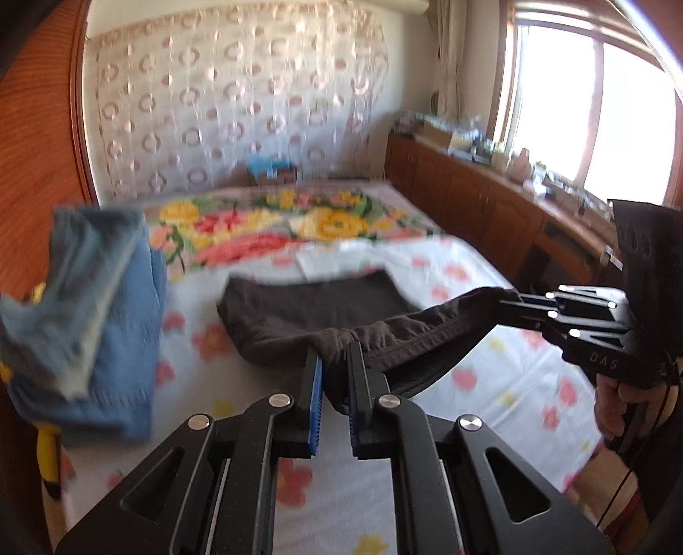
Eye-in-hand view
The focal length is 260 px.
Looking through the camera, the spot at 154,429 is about 17.5 cm away.
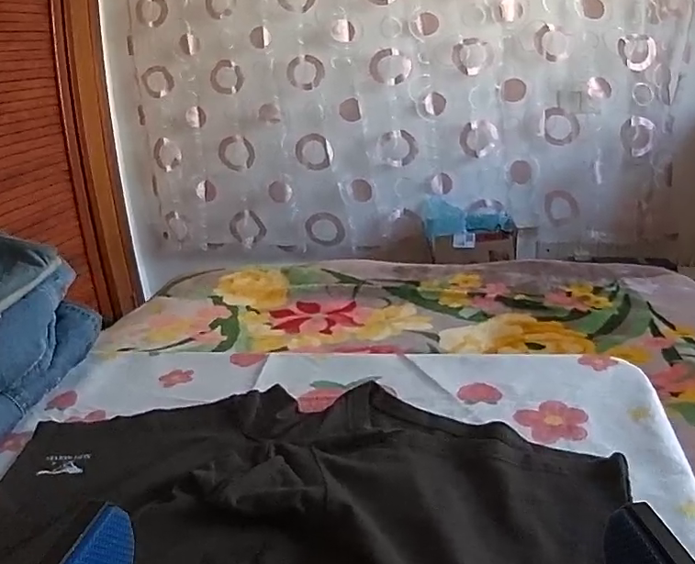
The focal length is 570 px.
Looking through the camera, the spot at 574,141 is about 190.0 cm away.
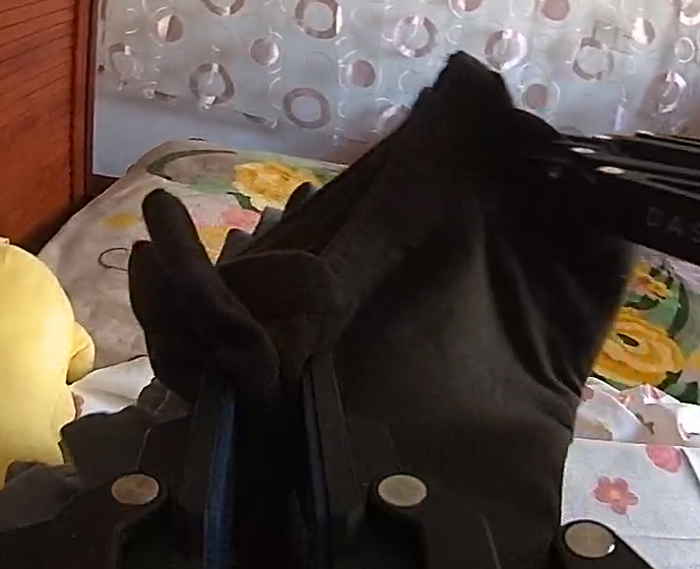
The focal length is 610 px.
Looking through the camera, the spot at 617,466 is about 36.9 cm away.
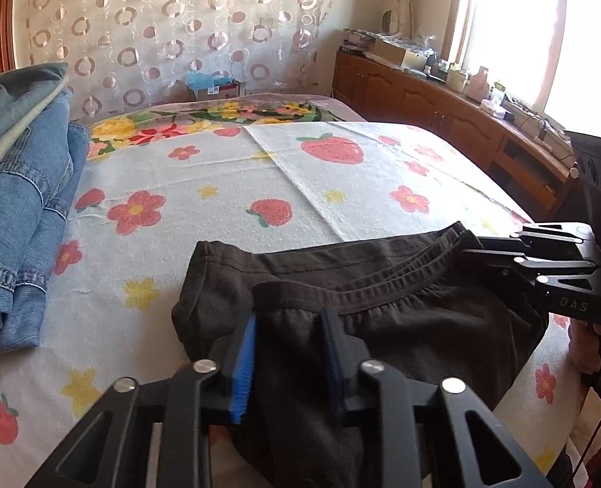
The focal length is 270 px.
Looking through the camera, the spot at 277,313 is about 11.7 cm away.
